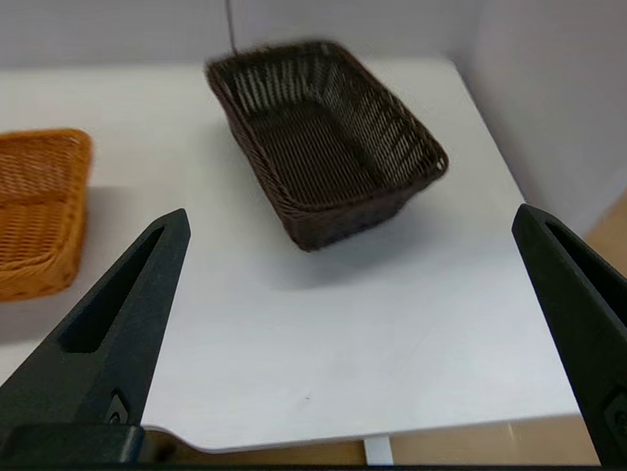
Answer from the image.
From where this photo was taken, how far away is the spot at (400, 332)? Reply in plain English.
I'd say 0.423 m.
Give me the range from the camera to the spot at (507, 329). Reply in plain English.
The spot at (507, 329) sits about 0.428 m away.
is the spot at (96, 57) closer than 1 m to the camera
yes
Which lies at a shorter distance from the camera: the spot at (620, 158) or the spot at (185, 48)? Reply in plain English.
I'd say the spot at (620, 158).
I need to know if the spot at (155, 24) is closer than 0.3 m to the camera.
no
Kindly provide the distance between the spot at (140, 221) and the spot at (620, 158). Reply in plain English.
Around 0.521 m.
